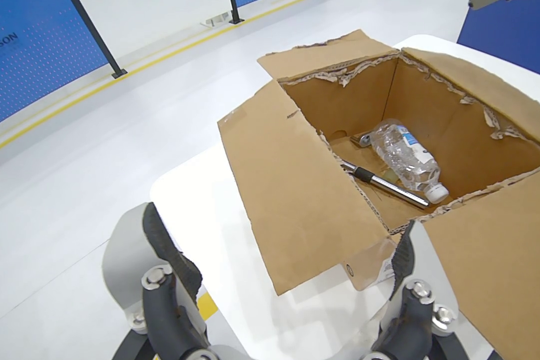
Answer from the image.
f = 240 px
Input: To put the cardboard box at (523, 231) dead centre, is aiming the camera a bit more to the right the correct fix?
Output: Yes.
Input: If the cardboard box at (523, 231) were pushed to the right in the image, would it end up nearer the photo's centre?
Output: No.
